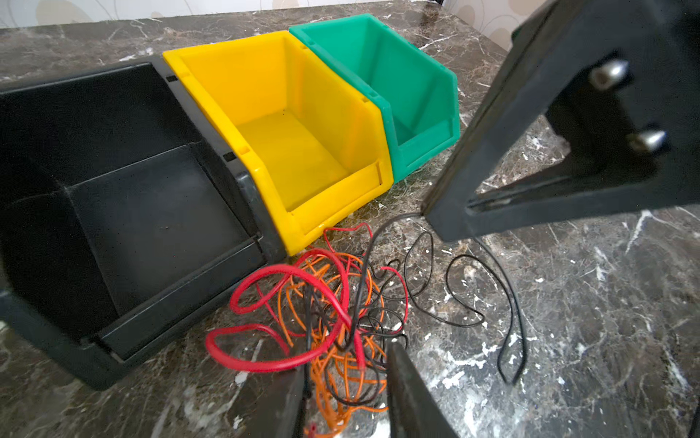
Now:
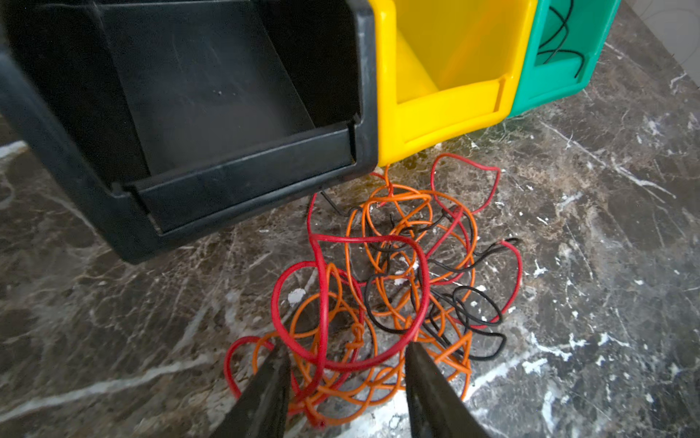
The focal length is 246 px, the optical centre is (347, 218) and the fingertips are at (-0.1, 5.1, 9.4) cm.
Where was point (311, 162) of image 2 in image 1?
[233, 271]
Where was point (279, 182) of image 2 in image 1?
[211, 293]
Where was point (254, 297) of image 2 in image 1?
[207, 387]
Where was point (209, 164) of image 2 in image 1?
[156, 298]
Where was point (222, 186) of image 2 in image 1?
[167, 311]
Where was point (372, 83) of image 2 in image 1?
[263, 209]
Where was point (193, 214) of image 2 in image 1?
[147, 338]
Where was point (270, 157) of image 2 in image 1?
[200, 279]
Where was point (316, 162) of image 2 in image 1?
[237, 270]
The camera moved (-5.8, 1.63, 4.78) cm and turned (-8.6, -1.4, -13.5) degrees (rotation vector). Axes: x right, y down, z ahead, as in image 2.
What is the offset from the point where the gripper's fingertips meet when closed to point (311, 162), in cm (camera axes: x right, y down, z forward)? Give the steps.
Match in image 1: (233, 271)
Lens distortion: small
Without the rotation = (233, 271) rotated by (8.6, 1.4, 13.5) degrees = (237, 207)
Parallax in x = 237 - 311 = -74 px
Pixels from centre = 237 - 347 = -110 px
Depth = (focal length · move right - pixels from centre · move ahead) / parallax = (246 · (-5.8) - (-110) · 4.78) / (-74) = (-1426.8 - (-525.8)) / (-74) = -901 / (-74) = 12.2 cm
Right of the camera ≈ -1.8 cm
Down from the camera ≈ -2.6 cm
Offset = (right, down, depth) - fingertips = (-1.8, -2.6, 12.2) - (-0.1, 5.1, 9.4) = (-1.7, -7.7, 2.8) cm
Is that point where the fingertips would close? no
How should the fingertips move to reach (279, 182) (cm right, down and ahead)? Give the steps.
Match in image 1: (211, 293)
Lens distortion: small
Without the rotation = (211, 293) rotated by (8.6, 1.4, 13.5) degrees = (213, 222)
Parallax in x = 213 - 279 = -66 px
Pixels from centre = 213 - 347 = -134 px
Depth = (focal length · move right - pixels from centre · move ahead) / parallax = (246 · (-5.8) - (-134) · 4.78) / (-66) = (-1426.8 - (-640.52)) / (-66) = -786.28 / (-66) = 11.9 cm
Right of the camera = (x - centre x) · depth / focal length = (279 - 347) · 11.9 / 246 = -3.3 cm
Down from the camera = (y - centre y) · depth / focal length = (182 - 218) · 11.9 / 246 = -1.7 cm
Offset = (right, down, depth) - fingertips = (-3.3, -1.7, 11.9) - (-0.1, 5.1, 9.4) = (-3.2, -6.8, 2.5) cm
Is that point where the fingertips would close? no
